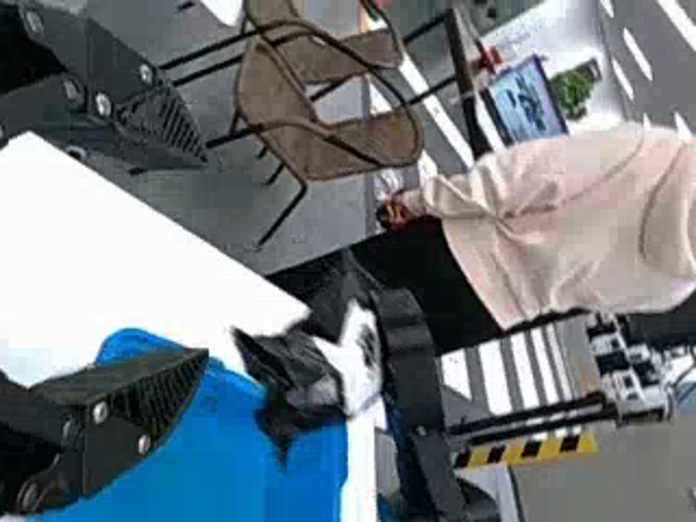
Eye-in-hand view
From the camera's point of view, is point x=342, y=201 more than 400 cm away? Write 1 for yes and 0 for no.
0

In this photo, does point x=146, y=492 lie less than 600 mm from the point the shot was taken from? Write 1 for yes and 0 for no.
1

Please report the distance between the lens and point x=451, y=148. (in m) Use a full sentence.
Point x=451, y=148 sits 5.321 m from the camera.

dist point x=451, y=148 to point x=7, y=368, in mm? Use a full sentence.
Between point x=451, y=148 and point x=7, y=368, the distance is 5326 mm.

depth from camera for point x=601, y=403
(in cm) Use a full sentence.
Point x=601, y=403 sits 229.0 cm from the camera.

